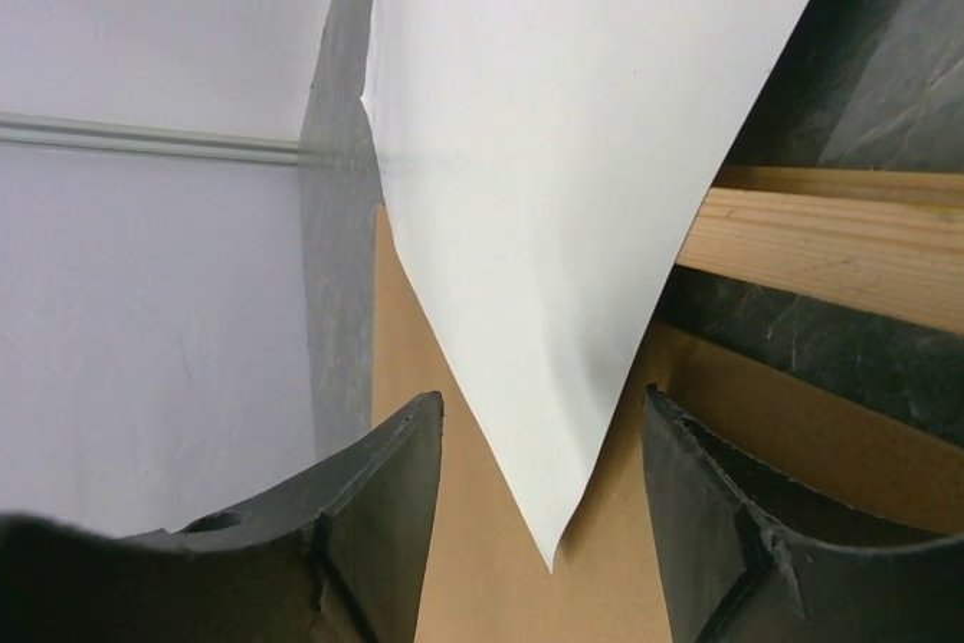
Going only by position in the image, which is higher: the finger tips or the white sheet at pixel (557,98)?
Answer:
The white sheet at pixel (557,98)
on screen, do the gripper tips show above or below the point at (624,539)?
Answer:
Above
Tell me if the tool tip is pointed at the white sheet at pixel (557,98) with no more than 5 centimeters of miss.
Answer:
Yes
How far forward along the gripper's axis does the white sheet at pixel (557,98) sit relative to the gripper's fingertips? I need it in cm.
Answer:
8.1
